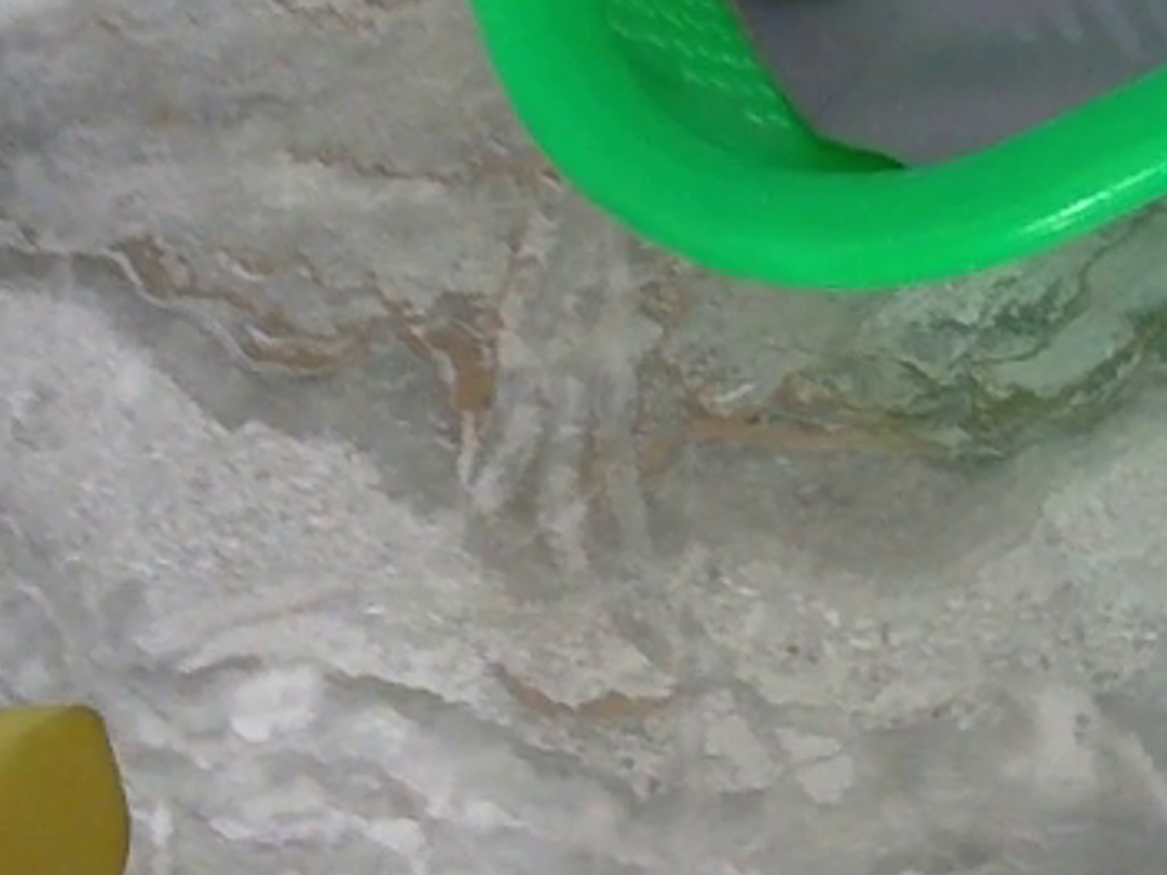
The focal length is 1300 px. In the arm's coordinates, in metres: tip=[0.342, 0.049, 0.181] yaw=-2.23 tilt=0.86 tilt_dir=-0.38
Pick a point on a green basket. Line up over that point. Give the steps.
Green basket: at (634, 84)
Spot straight below the gripper: (1034, 762)
Error right in the image ≈ -0.041 m
Error up in the image ≈ 0.100 m
Image right, in the arm's axes = (cos(yaw), sin(yaw)) = (cos(-2.23), sin(-2.23)) = (-0.612, -0.790)
Image up, in the arm's axes = (-sin(yaw), cos(yaw)) = (0.790, -0.612)
Move = error right * image right + error up * image up = -0.041 * (-0.612, -0.790) + 0.100 * (0.790, -0.612) = (0.104, -0.029) m
Target = tip + move = (0.342, 0.049) + (0.104, -0.029) = (0.446, 0.020) m
Distance to move = sqrt(0.104^2 + (-0.029)^2) = 0.108 m
Already lined up (within 0.02 m)? 0.108 >= 0.02, so no
